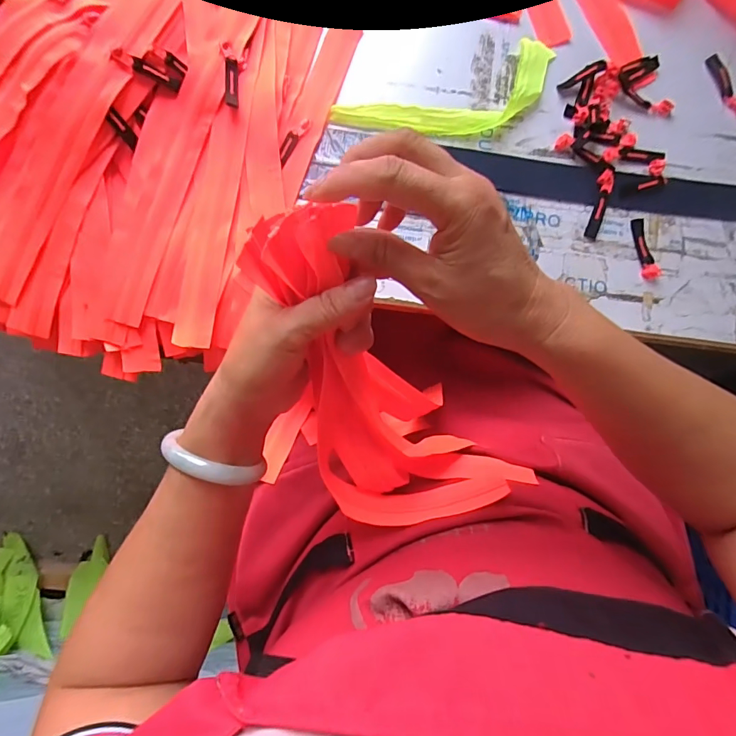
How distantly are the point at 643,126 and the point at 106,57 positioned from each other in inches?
19.58

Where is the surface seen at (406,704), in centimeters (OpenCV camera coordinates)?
(1.7, 14.8, 18.7)

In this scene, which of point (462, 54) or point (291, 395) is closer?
point (291, 395)

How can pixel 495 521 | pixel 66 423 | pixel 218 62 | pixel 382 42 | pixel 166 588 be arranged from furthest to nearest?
pixel 66 423
pixel 382 42
pixel 218 62
pixel 495 521
pixel 166 588

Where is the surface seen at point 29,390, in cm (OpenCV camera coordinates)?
(-86.1, 5.7, 108.3)

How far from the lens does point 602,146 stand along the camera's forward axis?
427 mm

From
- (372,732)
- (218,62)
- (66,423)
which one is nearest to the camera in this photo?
(372,732)

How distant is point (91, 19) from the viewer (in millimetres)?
339

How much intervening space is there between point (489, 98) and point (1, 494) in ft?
4.360

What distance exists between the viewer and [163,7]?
1.201 feet

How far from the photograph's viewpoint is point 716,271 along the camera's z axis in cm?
42.4

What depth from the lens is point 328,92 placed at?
0.418 meters

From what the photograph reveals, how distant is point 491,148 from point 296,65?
20.7 centimetres

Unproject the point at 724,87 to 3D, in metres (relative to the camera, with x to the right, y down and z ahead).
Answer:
(0.366, -0.288, 0.438)

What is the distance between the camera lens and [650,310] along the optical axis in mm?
418

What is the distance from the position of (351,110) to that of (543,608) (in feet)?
1.412

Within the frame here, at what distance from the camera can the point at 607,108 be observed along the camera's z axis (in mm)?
429

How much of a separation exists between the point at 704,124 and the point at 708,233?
116mm

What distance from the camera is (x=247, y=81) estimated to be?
39.6cm

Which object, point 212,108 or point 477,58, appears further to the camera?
point 477,58

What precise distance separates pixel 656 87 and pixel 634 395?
38.9 centimetres

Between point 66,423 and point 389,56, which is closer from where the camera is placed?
point 389,56

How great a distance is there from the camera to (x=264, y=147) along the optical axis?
39.7 cm
